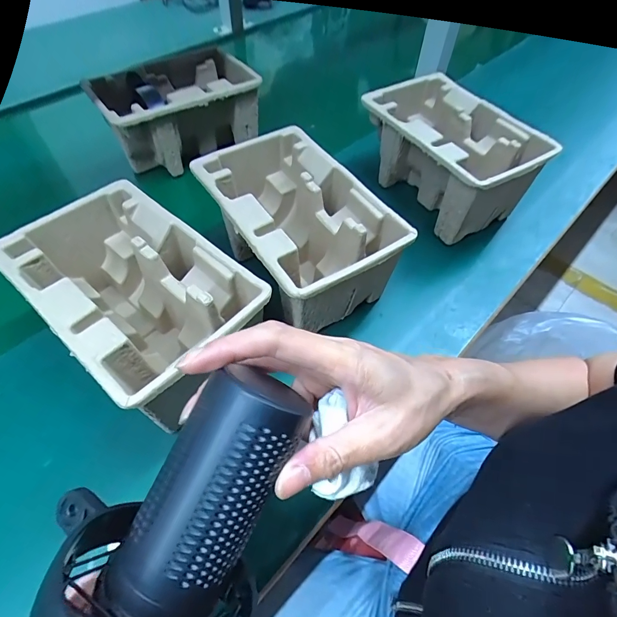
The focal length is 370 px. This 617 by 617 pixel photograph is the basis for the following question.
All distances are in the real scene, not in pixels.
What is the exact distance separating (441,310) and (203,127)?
427 millimetres

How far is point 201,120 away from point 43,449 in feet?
1.476

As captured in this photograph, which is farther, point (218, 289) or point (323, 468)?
point (218, 289)

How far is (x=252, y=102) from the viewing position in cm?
55.6

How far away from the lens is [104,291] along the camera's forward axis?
43.4cm

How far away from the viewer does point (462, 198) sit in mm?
432

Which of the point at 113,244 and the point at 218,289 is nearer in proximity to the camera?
the point at 218,289

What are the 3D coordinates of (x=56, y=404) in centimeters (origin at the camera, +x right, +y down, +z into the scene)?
(-23.6, 9.0, 34.7)

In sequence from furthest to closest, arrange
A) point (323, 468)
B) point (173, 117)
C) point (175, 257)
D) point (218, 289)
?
1. point (173, 117)
2. point (175, 257)
3. point (218, 289)
4. point (323, 468)

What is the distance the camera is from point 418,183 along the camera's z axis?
0.537m

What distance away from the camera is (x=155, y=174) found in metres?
0.582

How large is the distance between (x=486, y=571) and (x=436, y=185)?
44.4 centimetres

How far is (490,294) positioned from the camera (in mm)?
460

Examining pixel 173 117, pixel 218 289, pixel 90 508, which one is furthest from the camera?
pixel 173 117

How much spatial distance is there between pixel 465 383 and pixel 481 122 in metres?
0.421

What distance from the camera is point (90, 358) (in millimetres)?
269

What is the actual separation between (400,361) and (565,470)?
0.096 m

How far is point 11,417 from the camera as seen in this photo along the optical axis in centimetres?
34.5

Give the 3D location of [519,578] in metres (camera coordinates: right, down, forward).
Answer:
(0.100, 0.128, 0.174)

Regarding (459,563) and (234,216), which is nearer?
(459,563)

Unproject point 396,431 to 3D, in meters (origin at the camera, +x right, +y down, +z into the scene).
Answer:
(0.045, 0.063, 0.190)

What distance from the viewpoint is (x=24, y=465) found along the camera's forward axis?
1.079ft

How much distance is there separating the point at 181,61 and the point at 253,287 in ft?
1.412
